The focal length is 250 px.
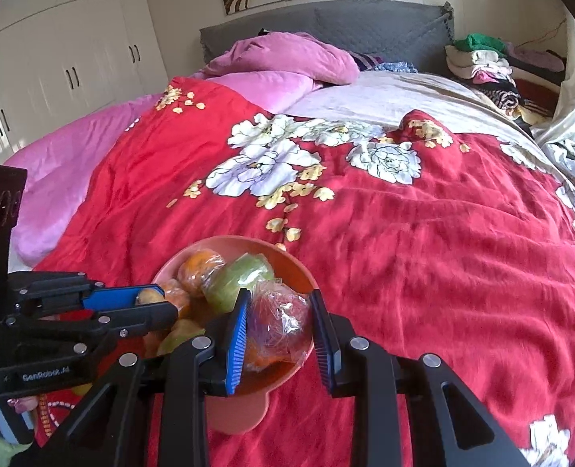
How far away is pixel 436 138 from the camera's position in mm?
297

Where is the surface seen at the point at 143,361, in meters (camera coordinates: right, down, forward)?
(-0.050, 0.045, 0.066)

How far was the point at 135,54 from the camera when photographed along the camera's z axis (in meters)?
1.659

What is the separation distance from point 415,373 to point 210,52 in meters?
2.502

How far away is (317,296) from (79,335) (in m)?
0.121

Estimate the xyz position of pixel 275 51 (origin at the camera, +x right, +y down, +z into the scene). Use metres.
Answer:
(-0.035, -0.635, 0.682)

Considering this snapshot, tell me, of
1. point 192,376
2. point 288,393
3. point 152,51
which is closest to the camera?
point 192,376

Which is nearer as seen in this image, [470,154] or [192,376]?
[192,376]

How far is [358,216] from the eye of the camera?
228 mm

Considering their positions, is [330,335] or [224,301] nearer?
[330,335]

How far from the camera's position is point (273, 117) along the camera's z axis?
1.598 feet

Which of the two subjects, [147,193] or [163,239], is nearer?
[163,239]

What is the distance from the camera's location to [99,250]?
0.269 metres

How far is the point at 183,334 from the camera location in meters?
0.138

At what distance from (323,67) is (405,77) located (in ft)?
1.980

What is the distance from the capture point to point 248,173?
32.3 centimetres

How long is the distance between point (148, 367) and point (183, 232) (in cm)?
20.5

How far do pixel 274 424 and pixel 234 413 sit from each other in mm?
25

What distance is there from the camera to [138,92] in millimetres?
1916

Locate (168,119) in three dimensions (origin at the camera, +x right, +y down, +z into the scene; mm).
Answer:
(-213, -207, 370)

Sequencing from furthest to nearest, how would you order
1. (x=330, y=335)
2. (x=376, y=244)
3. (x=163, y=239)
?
(x=163, y=239), (x=376, y=244), (x=330, y=335)

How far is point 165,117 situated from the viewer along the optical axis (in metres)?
0.369

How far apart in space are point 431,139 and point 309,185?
20.8 centimetres
